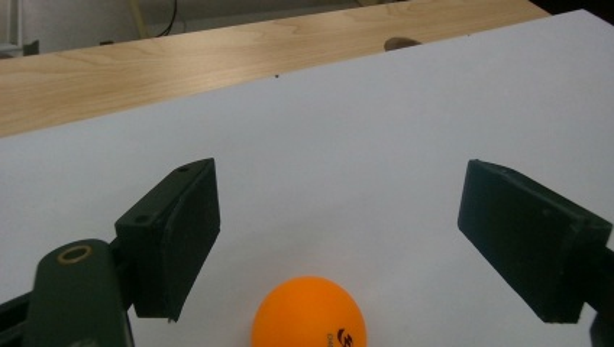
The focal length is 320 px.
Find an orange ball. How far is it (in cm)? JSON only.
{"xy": [307, 315], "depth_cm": 9.8}
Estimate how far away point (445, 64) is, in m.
0.26
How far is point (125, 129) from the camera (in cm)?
17.8
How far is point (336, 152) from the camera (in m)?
0.19
